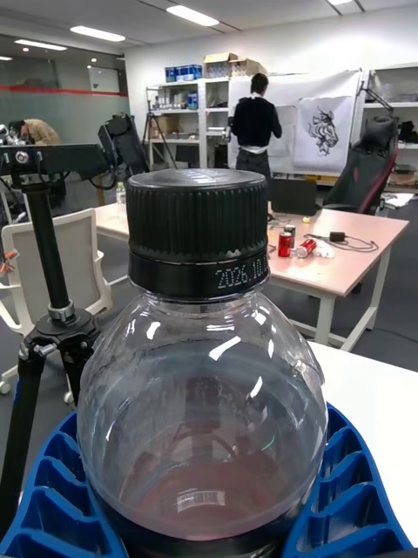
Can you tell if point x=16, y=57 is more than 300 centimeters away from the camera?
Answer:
yes
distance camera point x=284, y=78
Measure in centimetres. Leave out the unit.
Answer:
543
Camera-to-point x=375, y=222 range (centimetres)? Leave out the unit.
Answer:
192
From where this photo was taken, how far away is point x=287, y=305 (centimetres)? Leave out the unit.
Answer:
258
